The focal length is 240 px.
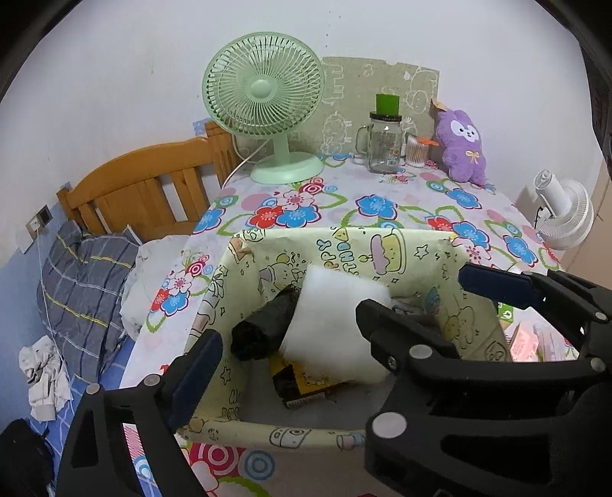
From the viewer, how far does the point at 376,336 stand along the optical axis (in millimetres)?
81

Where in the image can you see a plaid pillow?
(84, 291)

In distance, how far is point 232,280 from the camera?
6.85 inches

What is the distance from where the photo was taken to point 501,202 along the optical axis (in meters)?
0.407

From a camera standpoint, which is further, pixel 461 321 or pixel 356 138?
pixel 356 138

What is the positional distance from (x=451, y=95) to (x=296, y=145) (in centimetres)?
48.2

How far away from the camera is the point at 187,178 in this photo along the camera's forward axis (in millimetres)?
617

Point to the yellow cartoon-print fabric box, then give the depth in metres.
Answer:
(383, 245), 0.187 metres

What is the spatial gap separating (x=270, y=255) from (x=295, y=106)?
30.5 cm

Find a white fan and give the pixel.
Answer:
(562, 214)

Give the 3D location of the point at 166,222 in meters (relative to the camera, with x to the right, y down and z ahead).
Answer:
(-0.512, -0.164, 0.733)

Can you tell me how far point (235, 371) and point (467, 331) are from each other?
175mm

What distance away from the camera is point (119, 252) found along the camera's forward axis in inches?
24.73

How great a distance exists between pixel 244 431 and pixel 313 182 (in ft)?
1.521

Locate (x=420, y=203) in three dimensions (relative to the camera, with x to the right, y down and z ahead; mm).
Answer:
(209, -119, 393)

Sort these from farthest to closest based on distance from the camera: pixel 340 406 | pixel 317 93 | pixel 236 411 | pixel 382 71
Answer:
pixel 382 71, pixel 317 93, pixel 340 406, pixel 236 411

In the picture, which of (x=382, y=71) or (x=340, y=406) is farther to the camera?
(x=382, y=71)

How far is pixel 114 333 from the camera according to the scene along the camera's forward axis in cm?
52.2

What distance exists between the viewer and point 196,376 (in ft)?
0.263

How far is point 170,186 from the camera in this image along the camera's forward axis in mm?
650
